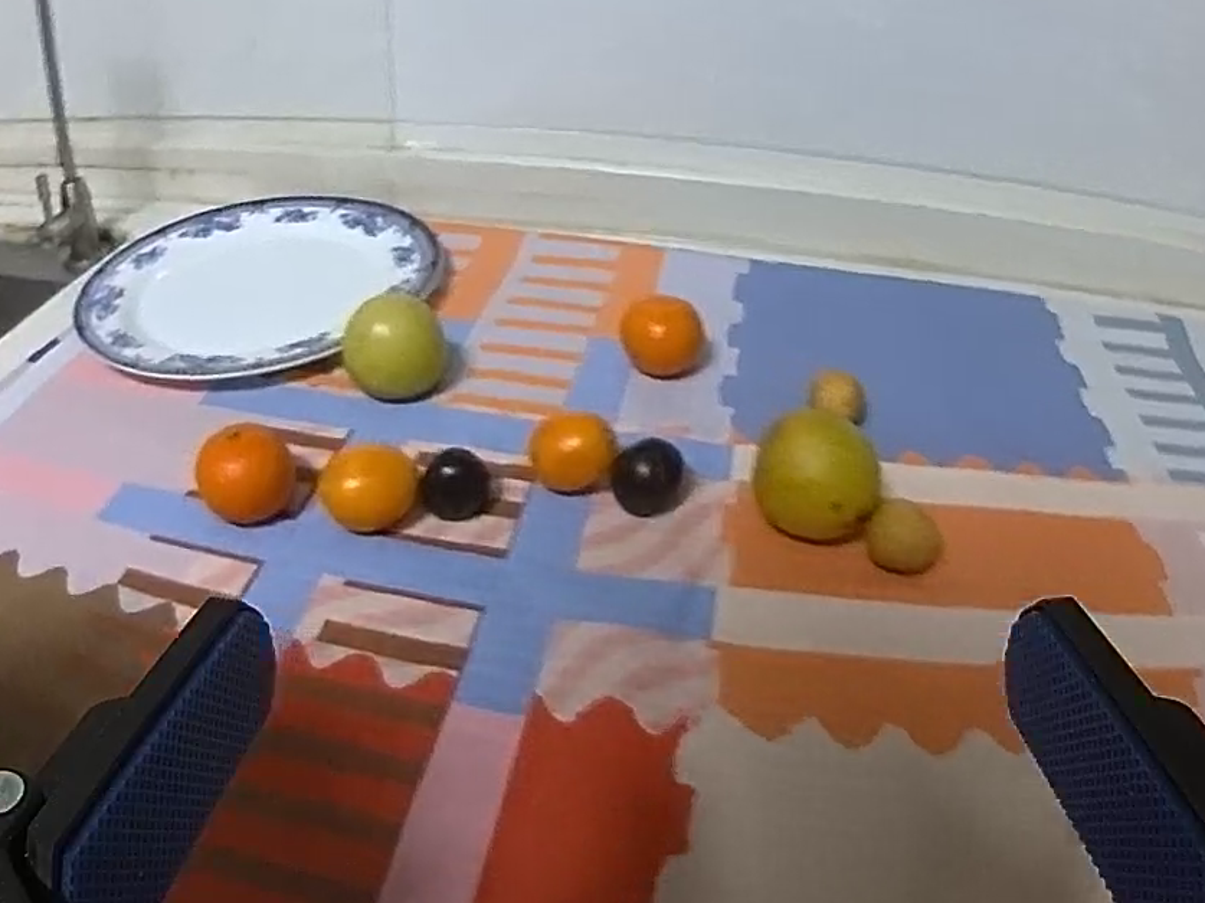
I need the width of the green fruit near column 815, row 488.
4.7 cm, roughly.

How far apart, point to point, are the green fruit near column 815, row 488 and the blue-rimmed plate near column 232, row 293?
Straight line: 35.1 cm.

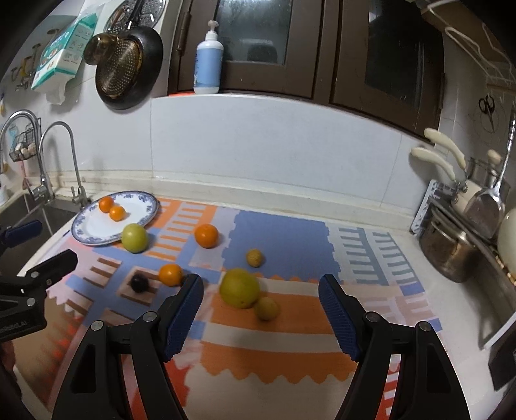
How far apart, point to point, are the blue-rimmed plate near column 94, row 228 and the small yellow fruit near column 266, row 308?
Straight line: 37.9 cm.

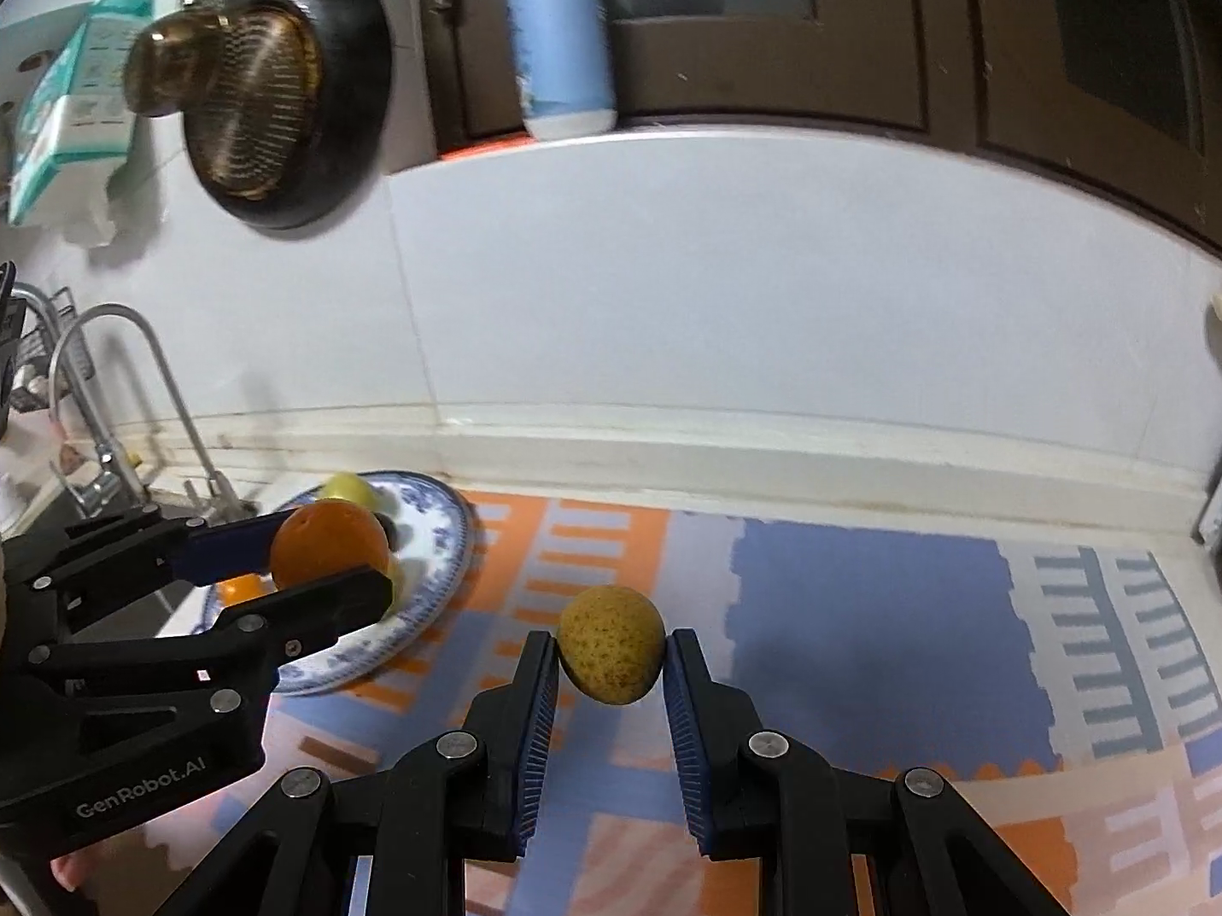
How far apart, point to point, are the tap near column 225, row 507 and the small yellow fruit near column 343, row 484?
Straight line: 18.2 cm.

